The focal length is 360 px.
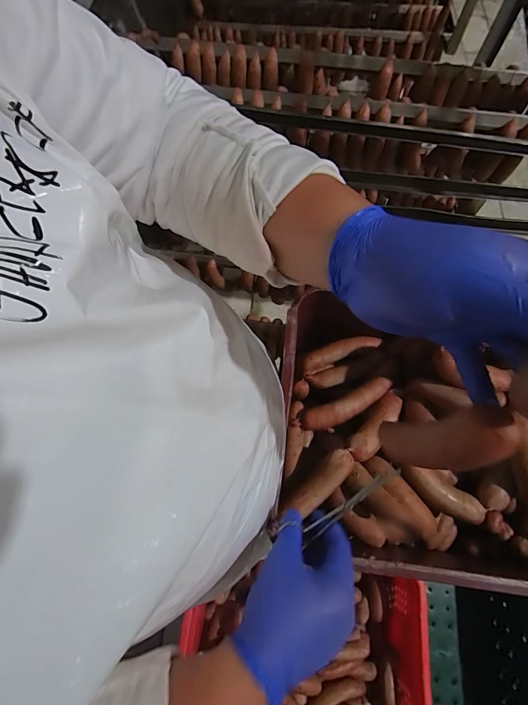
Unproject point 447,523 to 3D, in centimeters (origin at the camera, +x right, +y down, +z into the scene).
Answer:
(27.0, 25.2, 52.5)

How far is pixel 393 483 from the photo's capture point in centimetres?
46.9

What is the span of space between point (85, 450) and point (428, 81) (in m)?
0.94

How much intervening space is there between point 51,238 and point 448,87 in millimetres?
925

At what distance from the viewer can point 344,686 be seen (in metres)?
0.78

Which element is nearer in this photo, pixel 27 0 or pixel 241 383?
pixel 27 0

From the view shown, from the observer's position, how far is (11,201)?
16.3 cm

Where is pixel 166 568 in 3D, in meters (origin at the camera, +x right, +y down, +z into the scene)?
(-0.058, 0.129, 0.213)

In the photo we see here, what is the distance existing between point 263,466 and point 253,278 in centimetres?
77.3

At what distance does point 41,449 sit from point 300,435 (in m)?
0.41

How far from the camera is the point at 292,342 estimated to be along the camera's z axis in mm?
483

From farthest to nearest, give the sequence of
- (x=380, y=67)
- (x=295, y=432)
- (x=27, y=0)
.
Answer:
1. (x=380, y=67)
2. (x=295, y=432)
3. (x=27, y=0)

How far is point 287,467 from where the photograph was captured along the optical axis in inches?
20.45

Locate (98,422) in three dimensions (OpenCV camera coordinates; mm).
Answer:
(-88, 37, 189)

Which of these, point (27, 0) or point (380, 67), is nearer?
point (27, 0)

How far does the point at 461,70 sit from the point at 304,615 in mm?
1002

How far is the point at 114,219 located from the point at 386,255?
0.16 m

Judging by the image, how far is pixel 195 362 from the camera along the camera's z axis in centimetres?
26.4

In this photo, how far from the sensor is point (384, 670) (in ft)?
2.57

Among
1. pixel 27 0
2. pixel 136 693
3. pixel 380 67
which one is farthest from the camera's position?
pixel 380 67

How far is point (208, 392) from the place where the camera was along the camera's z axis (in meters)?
0.27

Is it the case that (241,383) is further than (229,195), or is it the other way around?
(241,383)

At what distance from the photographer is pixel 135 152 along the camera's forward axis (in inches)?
10.14
